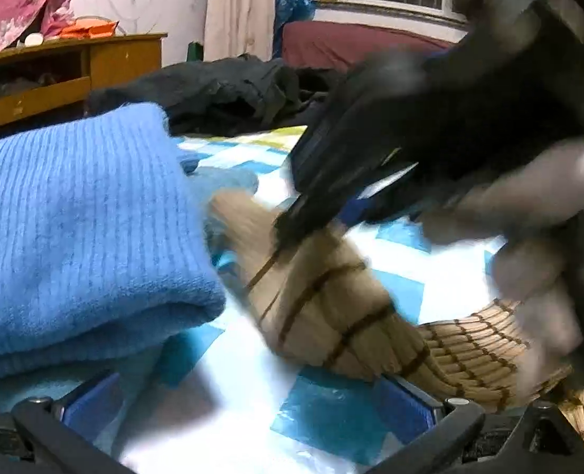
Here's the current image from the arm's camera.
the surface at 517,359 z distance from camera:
201 mm
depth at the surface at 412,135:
114 mm
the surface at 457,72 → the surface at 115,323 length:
149 mm
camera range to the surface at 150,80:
665 mm
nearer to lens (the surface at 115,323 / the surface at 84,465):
The surface at 84,465
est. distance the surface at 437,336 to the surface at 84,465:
215 mm
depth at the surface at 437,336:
227 mm
